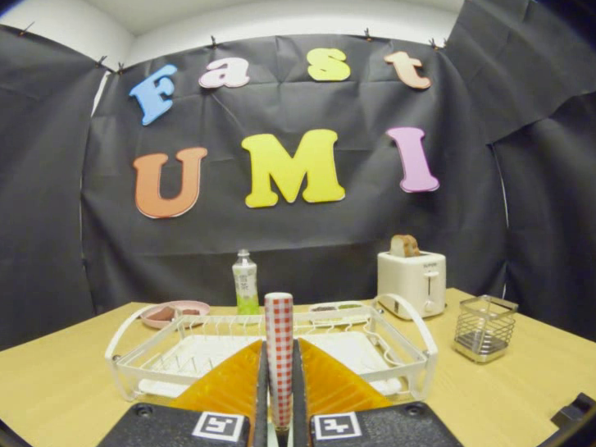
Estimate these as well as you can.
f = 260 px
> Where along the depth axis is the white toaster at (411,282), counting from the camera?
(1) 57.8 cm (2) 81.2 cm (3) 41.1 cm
1
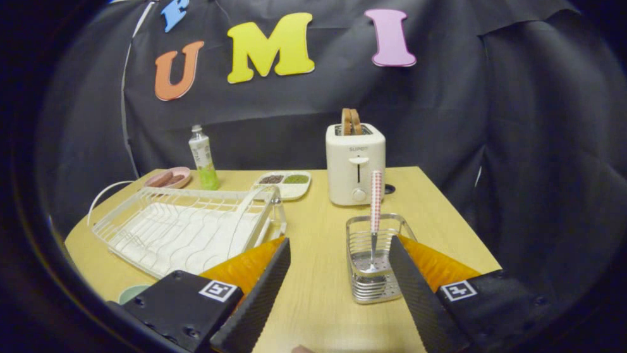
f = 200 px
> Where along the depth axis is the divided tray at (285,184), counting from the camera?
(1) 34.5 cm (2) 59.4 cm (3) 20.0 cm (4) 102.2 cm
2
